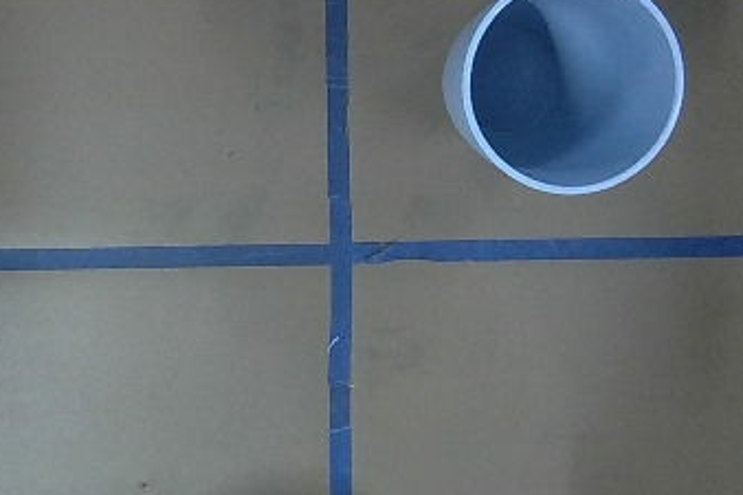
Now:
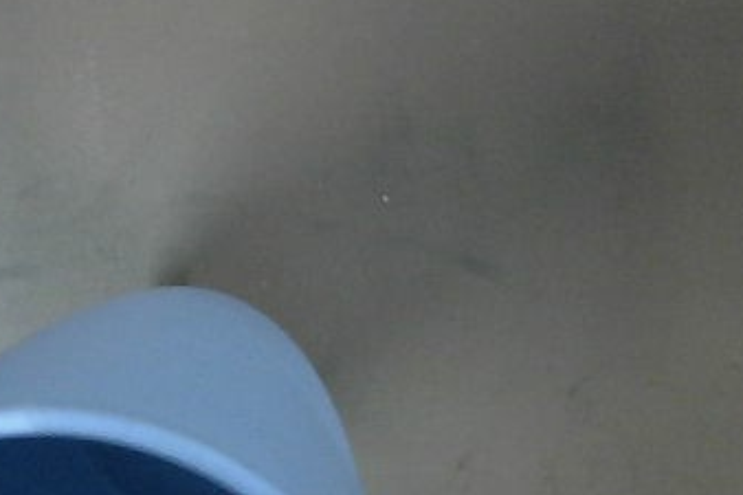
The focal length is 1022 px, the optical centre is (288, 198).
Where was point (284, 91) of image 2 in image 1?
out of view
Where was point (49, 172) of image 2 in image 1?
out of view
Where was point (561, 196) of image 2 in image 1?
out of view
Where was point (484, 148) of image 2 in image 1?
out of view
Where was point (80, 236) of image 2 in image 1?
out of view
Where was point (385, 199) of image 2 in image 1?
out of view
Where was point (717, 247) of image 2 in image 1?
out of view
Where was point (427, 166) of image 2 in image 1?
out of view
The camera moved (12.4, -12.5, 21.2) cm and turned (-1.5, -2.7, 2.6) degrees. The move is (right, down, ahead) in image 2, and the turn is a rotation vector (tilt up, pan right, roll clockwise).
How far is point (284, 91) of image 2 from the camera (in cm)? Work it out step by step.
In image 1: out of view, so can't triangulate
Estimated depth ≈ 23.0 cm
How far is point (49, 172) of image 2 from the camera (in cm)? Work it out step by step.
In image 1: out of view, so can't triangulate
Estimated depth ≈ 23.4 cm
